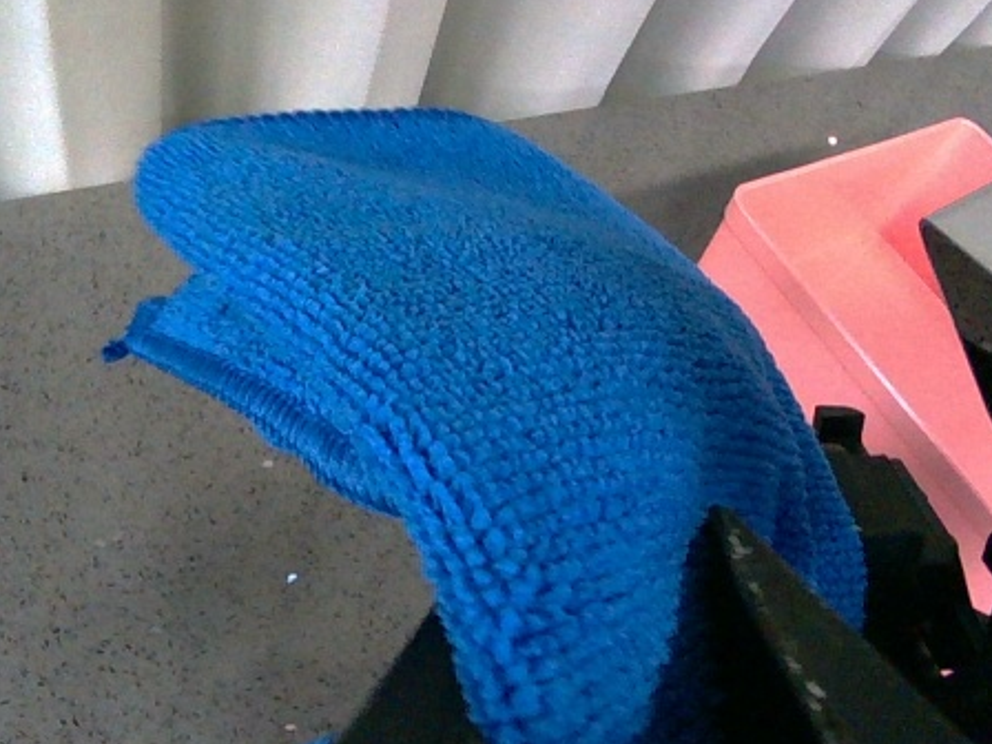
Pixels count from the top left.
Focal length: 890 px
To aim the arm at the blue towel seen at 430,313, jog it 1 inch left and 1 inch up.
